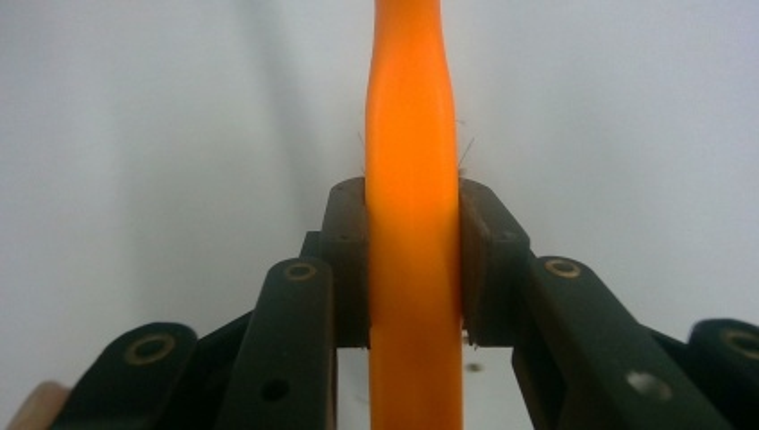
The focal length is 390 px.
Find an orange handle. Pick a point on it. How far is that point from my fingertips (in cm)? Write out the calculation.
Where the fingertips would meet: pixel (409, 244), depth ≈ 11.2 cm
Orange handle: pixel (412, 174), depth ≈ 8.2 cm
Ahead = object depth − fingertip depth = 8.2 − 11.2 = -3.0 cm
Right of the fingertips ≈ -0.2 cm
Down from the fingertips ≈ -1.7 cm
Straight-line distance = √(ahead² + right² + down²) = √((-3.0)² + (-0.2)² + (-1.7)²) = 3.5 cm
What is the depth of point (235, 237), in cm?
19.2
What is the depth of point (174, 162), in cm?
19.5
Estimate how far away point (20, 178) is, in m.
0.187
